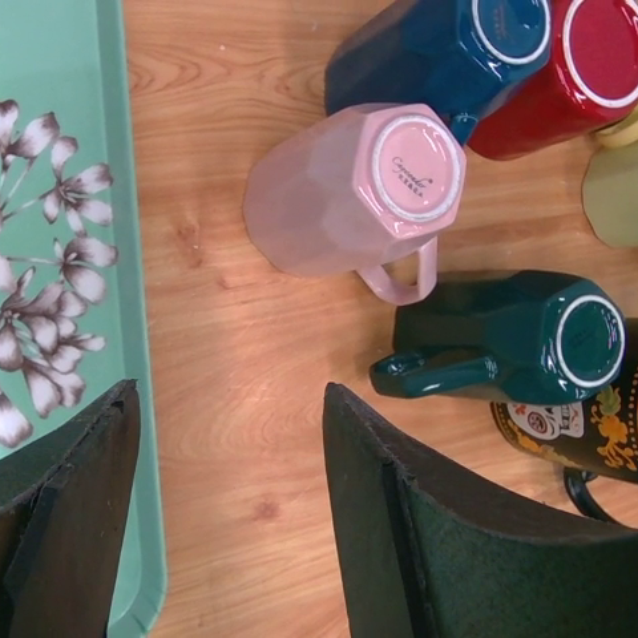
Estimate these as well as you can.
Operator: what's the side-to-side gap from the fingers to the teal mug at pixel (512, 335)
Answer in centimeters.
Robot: The left/right displacement of the teal mug at pixel (512, 335) relative to the tool tip is 14.0 cm to the right.
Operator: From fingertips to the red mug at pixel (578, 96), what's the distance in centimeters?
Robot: Distance from the fingertips to the red mug at pixel (578, 96): 29.9 cm.
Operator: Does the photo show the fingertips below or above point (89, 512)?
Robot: In the photo, the fingertips are above point (89, 512).
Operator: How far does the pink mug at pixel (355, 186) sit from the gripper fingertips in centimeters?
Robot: The pink mug at pixel (355, 186) sits 13.6 cm from the gripper's fingertips.
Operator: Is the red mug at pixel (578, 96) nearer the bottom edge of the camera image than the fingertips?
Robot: No.
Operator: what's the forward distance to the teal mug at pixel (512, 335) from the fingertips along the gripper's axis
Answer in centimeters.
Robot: In the gripper's forward direction, the gap from the tips to the teal mug at pixel (512, 335) measures 9.6 cm.
